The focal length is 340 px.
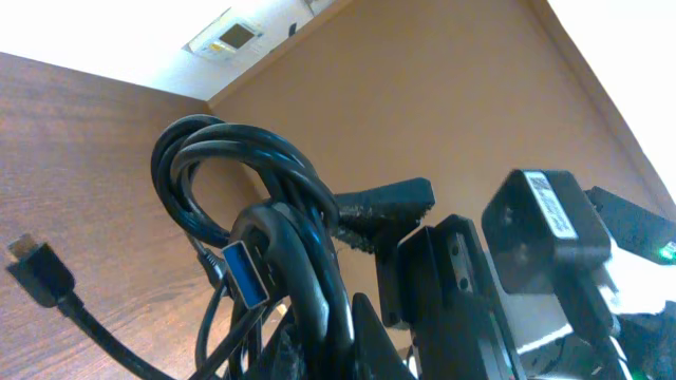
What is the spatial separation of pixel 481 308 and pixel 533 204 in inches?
2.56

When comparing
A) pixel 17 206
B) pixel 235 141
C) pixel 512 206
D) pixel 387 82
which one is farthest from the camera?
pixel 387 82

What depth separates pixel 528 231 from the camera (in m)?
0.135

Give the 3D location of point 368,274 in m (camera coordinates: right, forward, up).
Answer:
(0.074, 0.868, -0.213)

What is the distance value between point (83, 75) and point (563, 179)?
727 mm

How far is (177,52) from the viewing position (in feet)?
2.262

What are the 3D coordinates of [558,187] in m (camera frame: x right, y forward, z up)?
(0.088, 0.136, 0.001)

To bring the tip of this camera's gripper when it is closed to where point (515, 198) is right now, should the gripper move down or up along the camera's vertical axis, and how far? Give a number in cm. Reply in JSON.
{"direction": "up", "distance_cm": 3.0}

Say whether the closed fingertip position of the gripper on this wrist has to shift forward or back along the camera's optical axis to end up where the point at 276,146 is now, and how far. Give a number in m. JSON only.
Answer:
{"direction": "forward", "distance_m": 0.021}

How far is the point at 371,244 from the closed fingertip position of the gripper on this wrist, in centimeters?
13.7

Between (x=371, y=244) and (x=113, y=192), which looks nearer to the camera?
(x=371, y=244)

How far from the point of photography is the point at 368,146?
0.854m

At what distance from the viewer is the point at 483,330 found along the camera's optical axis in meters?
0.161

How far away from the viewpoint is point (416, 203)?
20.1 centimetres

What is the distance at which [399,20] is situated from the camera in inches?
32.05

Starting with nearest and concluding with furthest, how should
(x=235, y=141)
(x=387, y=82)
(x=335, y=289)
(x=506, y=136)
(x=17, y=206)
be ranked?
(x=335, y=289), (x=235, y=141), (x=17, y=206), (x=506, y=136), (x=387, y=82)

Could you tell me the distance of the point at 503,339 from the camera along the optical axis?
0.534 ft

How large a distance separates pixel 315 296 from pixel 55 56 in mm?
675

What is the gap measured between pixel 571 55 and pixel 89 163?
0.916 metres

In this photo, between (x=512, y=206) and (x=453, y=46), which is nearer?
(x=512, y=206)

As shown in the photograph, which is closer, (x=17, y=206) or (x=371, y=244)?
(x=371, y=244)

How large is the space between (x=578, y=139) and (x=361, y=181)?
0.481m

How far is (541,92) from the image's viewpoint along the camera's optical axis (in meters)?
0.738

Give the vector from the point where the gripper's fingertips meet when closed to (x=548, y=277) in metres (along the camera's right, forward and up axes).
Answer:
(0.079, 0.032, 0.001)

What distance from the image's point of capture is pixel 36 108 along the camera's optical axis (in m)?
0.480

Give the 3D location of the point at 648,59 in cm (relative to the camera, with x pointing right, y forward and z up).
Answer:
(61.4, 67.5, 26.1)

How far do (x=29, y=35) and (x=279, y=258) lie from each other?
61.8cm
